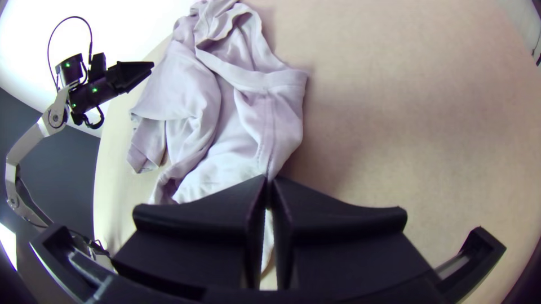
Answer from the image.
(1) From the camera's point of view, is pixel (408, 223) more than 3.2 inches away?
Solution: Yes
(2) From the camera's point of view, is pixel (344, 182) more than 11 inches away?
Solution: No
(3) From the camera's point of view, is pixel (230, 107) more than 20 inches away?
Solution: No
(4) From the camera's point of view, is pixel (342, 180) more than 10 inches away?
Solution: No
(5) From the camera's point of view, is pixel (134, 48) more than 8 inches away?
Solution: Yes
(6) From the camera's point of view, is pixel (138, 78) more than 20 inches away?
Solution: No
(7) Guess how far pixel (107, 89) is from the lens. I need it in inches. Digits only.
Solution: 10.9
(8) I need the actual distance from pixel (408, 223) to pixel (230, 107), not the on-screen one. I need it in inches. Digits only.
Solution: 8.4
